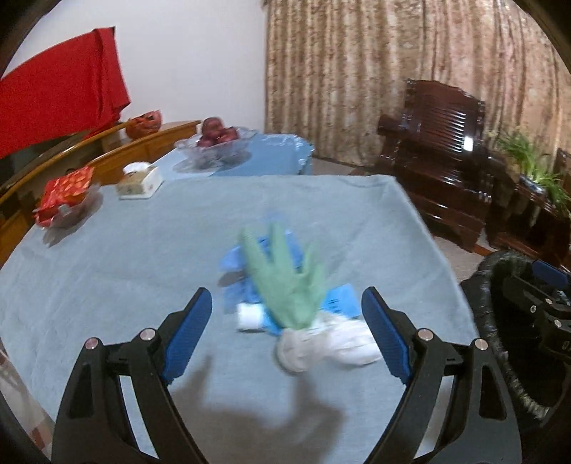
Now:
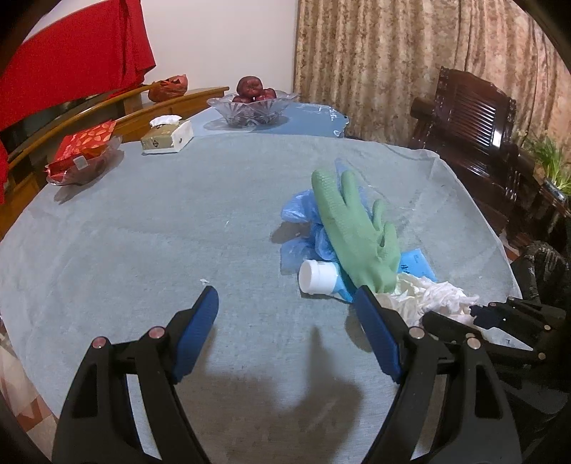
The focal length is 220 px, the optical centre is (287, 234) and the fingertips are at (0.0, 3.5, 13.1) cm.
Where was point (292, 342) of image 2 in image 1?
[229, 366]
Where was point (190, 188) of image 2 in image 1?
[157, 236]
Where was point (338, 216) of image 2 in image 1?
[259, 267]
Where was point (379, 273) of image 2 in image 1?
[294, 313]
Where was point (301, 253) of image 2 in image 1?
[239, 296]
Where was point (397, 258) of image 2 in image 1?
[323, 295]
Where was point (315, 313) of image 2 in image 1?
[249, 344]
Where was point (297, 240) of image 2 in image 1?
[237, 284]
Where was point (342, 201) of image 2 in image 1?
[264, 253]
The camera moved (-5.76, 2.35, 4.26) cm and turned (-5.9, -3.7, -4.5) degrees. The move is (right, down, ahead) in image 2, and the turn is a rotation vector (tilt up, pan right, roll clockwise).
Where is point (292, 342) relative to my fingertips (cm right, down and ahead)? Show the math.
In image 1: (229, 366)
Lens distortion: too large to triangulate
Depth ≈ 15.4 cm
Right of the camera ≈ 0.4 cm
Down from the camera ≈ 8.3 cm
Offset = (right, down, depth) − fingertips = (0.4, 8.3, 15.4) − (0.0, 3.5, 13.1) = (0.4, 4.8, 2.3) cm
Between the fingers? no
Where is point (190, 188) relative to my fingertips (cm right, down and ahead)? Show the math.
In image 1: (157, 236)
Lens distortion: too large to triangulate
Depth ≈ 31.6 cm
Right of the camera ≈ -15.2 cm
Down from the camera ≈ -7.1 cm
Offset = (right, down, depth) − fingertips = (-15.2, -7.1, 31.6) − (0.0, 3.5, 13.1) = (-15.2, -10.6, 18.5) cm
Between the fingers? no
